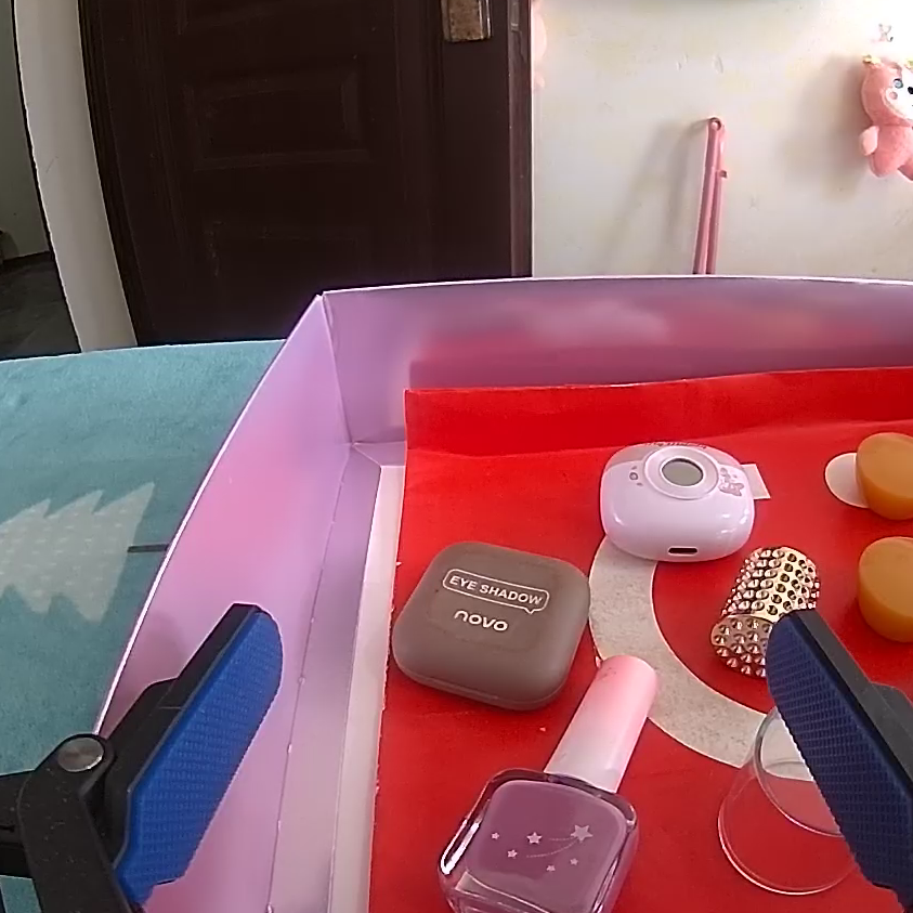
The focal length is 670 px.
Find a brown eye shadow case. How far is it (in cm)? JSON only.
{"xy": [492, 628], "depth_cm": 16.9}
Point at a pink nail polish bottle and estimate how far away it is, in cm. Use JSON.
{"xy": [539, 858], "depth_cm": 11.2}
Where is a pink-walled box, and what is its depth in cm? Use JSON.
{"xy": [294, 520], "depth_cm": 19.4}
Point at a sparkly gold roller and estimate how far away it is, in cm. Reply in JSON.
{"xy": [774, 584], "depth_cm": 17.1}
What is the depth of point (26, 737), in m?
0.145
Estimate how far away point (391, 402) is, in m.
0.258
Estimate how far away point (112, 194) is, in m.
1.028
